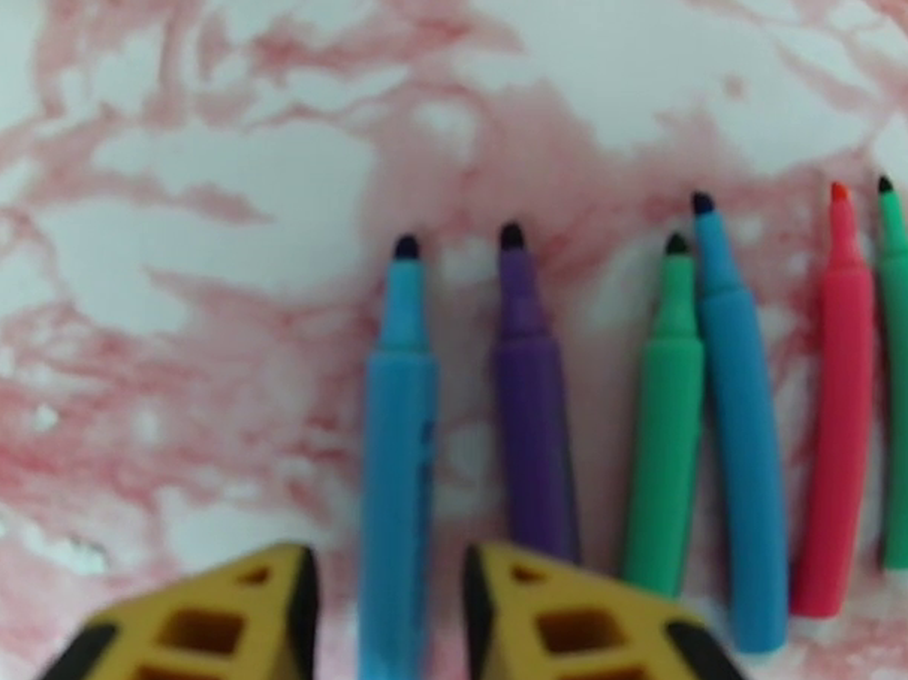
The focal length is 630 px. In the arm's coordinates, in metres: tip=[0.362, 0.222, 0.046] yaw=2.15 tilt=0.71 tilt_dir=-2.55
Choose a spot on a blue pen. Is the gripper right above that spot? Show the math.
Blue pen: pixel (742, 404)
Spot straight below the gripper: (409, 543)
Gap right in the image ≈ 0.077 m
Gap up in the image ≈ 0.025 m
Image right, in the arm's axes = (cos(yaw), sin(yaw)) = (cos(2.15), sin(2.15)) = (-0.547, 0.837)
Image up, in the arm's axes = (-sin(yaw), cos(yaw)) = (-0.837, -0.547)
Move = gap right · image right + gap up · image up = 0.077 · (-0.547, 0.837) + 0.025 · (-0.837, -0.547) = (-0.063, 0.051) m
Goal = tip + move = (0.362, 0.222) + (-0.063, 0.051) = (0.299, 0.273) m
Length of the move = √((-0.063)² + 0.051²) = 0.081 m
Lined up (within 0.02 m)? 0.081 ≥ 0.02, so no
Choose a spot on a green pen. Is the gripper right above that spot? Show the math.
Green pen: pixel (667, 404)
Spot straight below the gripper: (409, 543)
Gap right in the image ≈ 0.057 m
Gap up in the image ≈ 0.027 m
Image right, in the arm's axes = (cos(yaw), sin(yaw)) = (cos(2.15), sin(2.15)) = (-0.547, 0.837)
Image up, in the arm's axes = (-sin(yaw), cos(yaw)) = (-0.837, -0.547)
Move = gap right · image right + gap up · image up = 0.057 · (-0.547, 0.837) + 0.027 · (-0.837, -0.547) = (-0.054, 0.033) m
Goal = tip + move = (0.362, 0.222) + (-0.054, 0.033) = (0.308, 0.255) m
Length of the move = √((-0.054)² + 0.033²) = 0.063 m
Lined up (within 0.02 m)? 0.063 ≥ 0.02, so no
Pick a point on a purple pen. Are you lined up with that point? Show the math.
Purple pen: pixel (531, 389)
Spot straight below the gripper: (409, 543)
Gap right in the image ≈ 0.026 m
Gap up in the image ≈ 0.032 m
Image right, in the arm's axes = (cos(yaw), sin(yaw)) = (cos(2.15), sin(2.15)) = (-0.547, 0.837)
Image up, in the arm's axes = (-sin(yaw), cos(yaw)) = (-0.837, -0.547)
Move = gap right · image right + gap up · image up = 0.026 · (-0.547, 0.837) + 0.032 · (-0.837, -0.547) = (-0.041, 0.004) m
Goal = tip + move = (0.362, 0.222) + (-0.041, 0.004) = (0.321, 0.226) m
Length of the move = √((-0.041)² + 0.004²) = 0.041 m
Lined up (within 0.02 m)? 0.041 ≥ 0.02, so no
